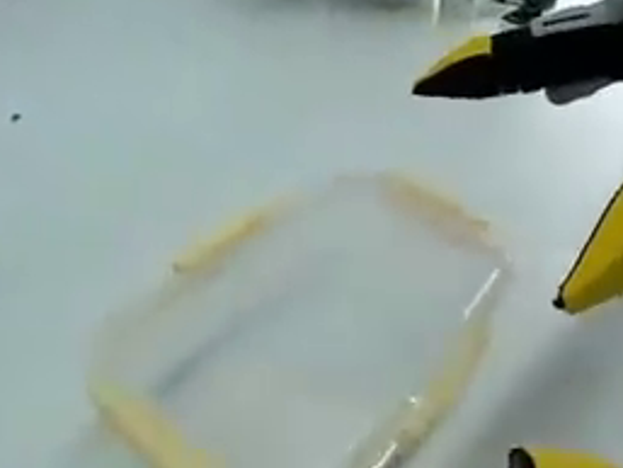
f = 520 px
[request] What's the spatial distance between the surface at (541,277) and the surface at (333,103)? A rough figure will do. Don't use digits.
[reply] Twenty-four centimetres
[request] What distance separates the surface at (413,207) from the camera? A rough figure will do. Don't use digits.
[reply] Thirty-six centimetres
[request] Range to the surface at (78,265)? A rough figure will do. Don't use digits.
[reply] Twenty-nine centimetres
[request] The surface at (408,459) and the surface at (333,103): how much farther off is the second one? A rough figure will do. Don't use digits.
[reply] Twenty-four centimetres
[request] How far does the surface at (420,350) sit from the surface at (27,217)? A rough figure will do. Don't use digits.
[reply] Twenty-seven centimetres
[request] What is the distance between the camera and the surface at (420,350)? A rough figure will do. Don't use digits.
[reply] Twenty-seven centimetres
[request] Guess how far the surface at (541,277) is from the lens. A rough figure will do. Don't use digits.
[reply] Thirty-two centimetres
